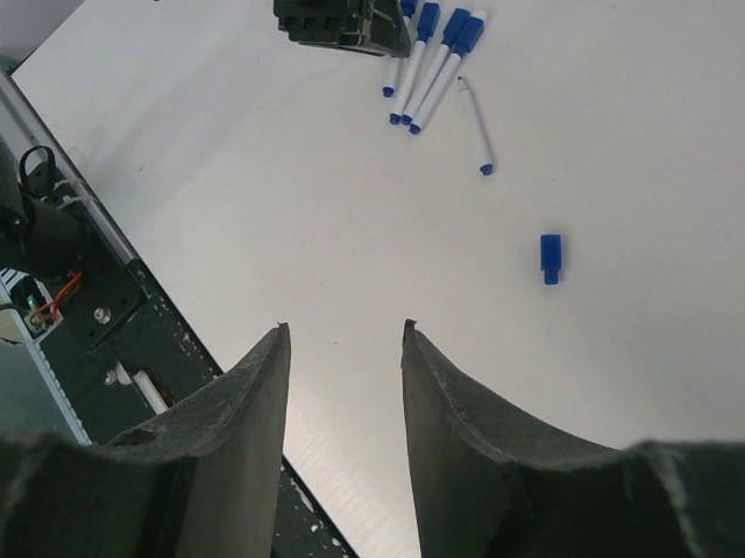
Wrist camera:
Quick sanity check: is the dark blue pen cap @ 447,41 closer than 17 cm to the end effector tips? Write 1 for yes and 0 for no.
0
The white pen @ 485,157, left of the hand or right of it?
right
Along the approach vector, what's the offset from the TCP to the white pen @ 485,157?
22.1 cm
